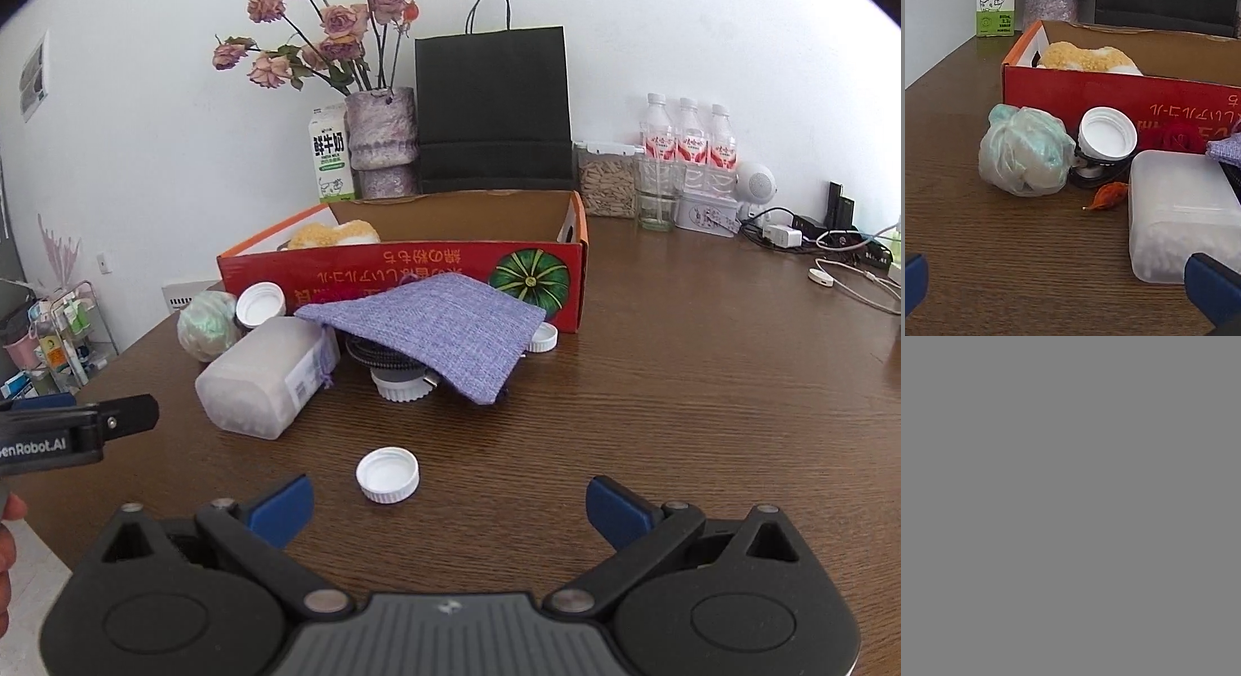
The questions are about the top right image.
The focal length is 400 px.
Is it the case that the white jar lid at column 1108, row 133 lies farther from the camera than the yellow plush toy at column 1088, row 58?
No.
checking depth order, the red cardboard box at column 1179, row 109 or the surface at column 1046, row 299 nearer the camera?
surface at column 1046, row 299
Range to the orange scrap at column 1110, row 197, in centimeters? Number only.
27.3
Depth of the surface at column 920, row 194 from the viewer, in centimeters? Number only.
27.8
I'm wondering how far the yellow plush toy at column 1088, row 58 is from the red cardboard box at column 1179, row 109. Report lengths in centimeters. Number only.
13.0
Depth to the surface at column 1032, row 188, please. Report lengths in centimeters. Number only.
27.1
